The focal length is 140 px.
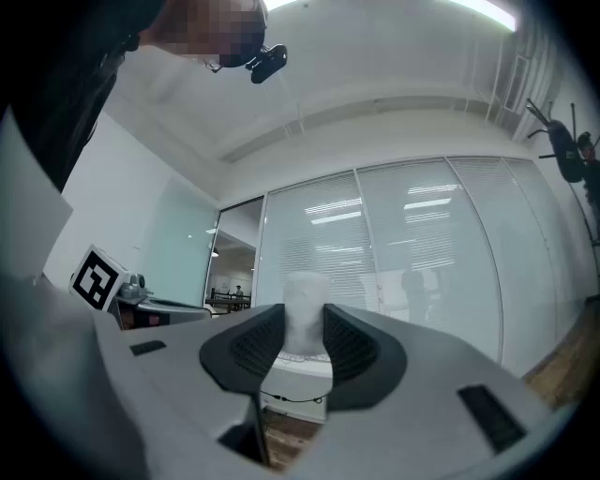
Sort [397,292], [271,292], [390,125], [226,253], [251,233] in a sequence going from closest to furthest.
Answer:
[397,292], [271,292], [390,125], [251,233], [226,253]

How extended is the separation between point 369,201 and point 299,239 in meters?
0.719

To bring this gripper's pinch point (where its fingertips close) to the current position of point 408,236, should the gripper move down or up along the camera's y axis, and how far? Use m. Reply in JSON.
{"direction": "up", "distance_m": 0.053}

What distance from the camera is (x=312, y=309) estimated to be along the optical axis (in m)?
0.106

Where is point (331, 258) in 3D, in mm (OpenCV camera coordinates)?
(241, 173, 1109)

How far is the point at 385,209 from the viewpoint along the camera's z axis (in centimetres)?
107.1

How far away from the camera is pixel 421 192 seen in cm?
98.7

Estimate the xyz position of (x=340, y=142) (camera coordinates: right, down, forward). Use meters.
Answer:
(0.506, -1.201, 1.582)

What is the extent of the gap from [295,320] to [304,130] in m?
2.185

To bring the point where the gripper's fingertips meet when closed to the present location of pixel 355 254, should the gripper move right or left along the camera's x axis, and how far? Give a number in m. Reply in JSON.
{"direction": "right", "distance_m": 0.428}

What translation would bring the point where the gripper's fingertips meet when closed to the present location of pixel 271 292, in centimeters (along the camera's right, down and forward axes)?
(-25.6, 44.3, 107.6)

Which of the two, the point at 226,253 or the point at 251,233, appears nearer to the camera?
the point at 251,233

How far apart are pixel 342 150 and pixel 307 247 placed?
125.1 cm

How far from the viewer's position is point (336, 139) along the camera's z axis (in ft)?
5.396

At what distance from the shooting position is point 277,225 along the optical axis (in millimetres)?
1439

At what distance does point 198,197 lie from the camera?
1.608 m

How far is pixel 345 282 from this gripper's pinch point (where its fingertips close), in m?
0.995

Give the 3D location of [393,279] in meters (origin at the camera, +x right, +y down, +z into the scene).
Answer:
(0.644, 0.302, 0.867)

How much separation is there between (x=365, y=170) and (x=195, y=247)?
6.926ft

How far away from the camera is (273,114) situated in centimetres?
160.8

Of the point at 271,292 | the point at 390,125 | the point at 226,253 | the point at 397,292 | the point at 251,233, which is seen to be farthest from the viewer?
the point at 226,253

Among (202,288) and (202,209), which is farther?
(202,209)

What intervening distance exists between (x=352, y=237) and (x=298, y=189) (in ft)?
2.669

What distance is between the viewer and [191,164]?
5.875 feet

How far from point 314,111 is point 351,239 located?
181.5cm

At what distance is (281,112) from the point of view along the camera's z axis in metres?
1.578

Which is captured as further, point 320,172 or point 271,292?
point 320,172
